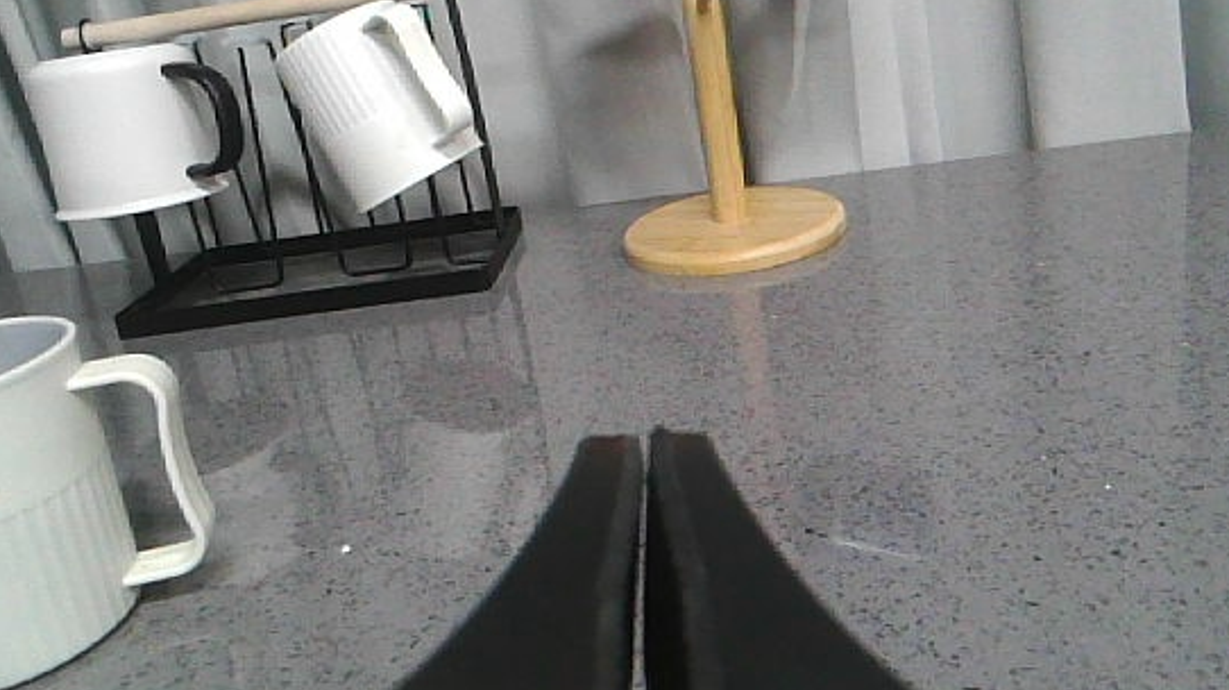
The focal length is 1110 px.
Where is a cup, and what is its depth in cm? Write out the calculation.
Position in the image: (32, 500)
Endpoints: (68, 318), (68, 661)
Size in the image = 661 - 318 = 343 px
Real size: about 10.8 cm
Depth = focal length * real size / size in the image = 1110 * 10.8 / 343 = 35.0 cm
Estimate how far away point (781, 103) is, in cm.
75.6
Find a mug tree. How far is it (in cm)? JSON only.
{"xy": [724, 182], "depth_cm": 66.4}
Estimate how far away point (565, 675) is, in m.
0.071
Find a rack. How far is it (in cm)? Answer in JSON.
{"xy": [327, 268], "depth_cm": 71.8}
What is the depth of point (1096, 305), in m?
0.500
